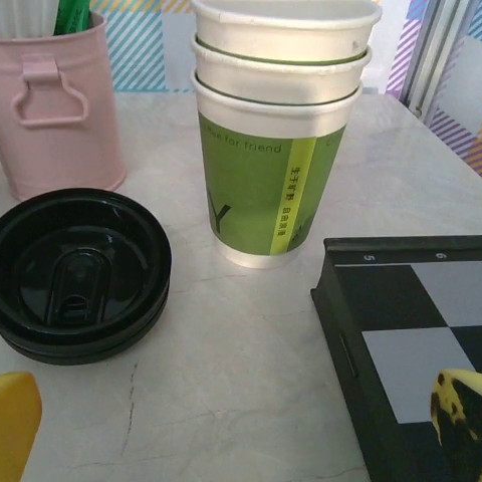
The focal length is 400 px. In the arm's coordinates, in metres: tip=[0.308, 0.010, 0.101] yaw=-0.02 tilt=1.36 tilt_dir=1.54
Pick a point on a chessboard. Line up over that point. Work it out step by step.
Chessboard: at (455, 321)
Where the gripper would land: below the picture
Gap right in the picture: about 0.101 m
Gap up in the picture: about 0.062 m
Picture right, in the arm's axes = (cos(yaw), sin(yaw)) = (cos(-0.02), sin(-0.02)) = (1.000, -0.020)
Picture up, in the arm's axes = (-sin(yaw), cos(yaw)) = (0.020, 1.000)
Move = gap right * picture right + gap up * picture up = 0.101 * (1.000, -0.020) + 0.062 * (0.020, 1.000) = (0.102, 0.060) m
Target = tip + move = (0.308, 0.010) + (0.102, 0.060) = (0.410, 0.070) m
Length of the move = sqrt(0.102^2 + 0.060^2) = 0.118 m
Lined up before the move (within 0.02 m)? 0.118 >= 0.02, so no
